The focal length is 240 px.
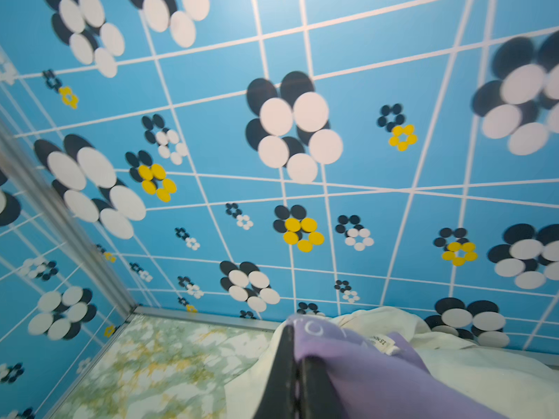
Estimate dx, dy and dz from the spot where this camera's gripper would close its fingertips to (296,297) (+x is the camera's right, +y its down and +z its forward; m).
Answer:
(0.041, 0.159, 0.499)

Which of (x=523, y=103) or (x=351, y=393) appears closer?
(x=351, y=393)

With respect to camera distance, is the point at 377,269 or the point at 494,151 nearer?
the point at 494,151

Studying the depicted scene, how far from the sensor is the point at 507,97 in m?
0.276

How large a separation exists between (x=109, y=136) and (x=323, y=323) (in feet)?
1.825

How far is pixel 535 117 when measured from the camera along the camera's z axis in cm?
27.8

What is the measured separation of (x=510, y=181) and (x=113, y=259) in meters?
0.935

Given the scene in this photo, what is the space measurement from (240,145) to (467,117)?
34.1 centimetres

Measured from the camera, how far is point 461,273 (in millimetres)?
427

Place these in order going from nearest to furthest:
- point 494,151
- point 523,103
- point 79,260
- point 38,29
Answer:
point 523,103, point 494,151, point 38,29, point 79,260

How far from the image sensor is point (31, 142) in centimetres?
55.0

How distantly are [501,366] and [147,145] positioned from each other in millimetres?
709

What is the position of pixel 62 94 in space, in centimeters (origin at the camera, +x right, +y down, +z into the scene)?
(-41.1, -20.5, 46.0)

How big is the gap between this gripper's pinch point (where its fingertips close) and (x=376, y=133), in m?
0.326

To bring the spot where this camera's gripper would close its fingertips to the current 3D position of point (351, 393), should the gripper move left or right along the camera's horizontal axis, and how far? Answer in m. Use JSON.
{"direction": "right", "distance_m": 0.022}

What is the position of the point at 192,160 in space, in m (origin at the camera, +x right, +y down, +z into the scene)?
(-0.166, -0.091, 0.460)

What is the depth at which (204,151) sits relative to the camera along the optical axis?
44.2cm

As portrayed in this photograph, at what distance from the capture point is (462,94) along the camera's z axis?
11.36 inches

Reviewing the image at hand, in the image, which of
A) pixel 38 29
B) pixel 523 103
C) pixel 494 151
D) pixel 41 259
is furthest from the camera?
pixel 41 259

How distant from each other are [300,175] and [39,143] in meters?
0.590

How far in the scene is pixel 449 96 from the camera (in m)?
0.294

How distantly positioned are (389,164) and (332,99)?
0.131 m

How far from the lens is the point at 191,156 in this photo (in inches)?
17.99

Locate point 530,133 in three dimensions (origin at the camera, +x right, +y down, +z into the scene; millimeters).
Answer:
(331, -95, 288)

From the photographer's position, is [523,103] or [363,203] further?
[363,203]

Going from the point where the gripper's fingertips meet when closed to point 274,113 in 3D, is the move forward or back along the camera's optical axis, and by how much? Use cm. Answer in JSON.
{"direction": "forward", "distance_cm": 27.6}

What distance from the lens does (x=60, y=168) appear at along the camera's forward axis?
57.0 cm
